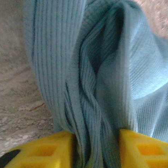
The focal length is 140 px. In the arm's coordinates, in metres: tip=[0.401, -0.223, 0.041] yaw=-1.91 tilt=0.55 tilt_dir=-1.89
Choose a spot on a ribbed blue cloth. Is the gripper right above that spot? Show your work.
Ribbed blue cloth: at (139, 70)
Where the gripper would land: (96, 136)
Offset right in the image ≈ 0.032 m
Offset up in the image ≈ 0.041 m
Image right, in the arm's axes = (cos(yaw), sin(yaw)) = (cos(-1.91), sin(-1.91)) = (-0.333, -0.943)
Image up, in the arm's axes = (-sin(yaw), cos(yaw)) = (0.943, -0.333)
Move = offset right * image right + offset up * image up = 0.032 * (-0.333, -0.943) + 0.041 * (0.943, -0.333) = (0.028, -0.044) m
New position = tip + move = (0.401, -0.223) + (0.028, -0.044) = (0.429, -0.267) m
Length of the move = sqrt(0.028^2 + (-0.044)^2) = 0.052 m
Lined up (within 0.02 m)? 0.052 >= 0.02, so no
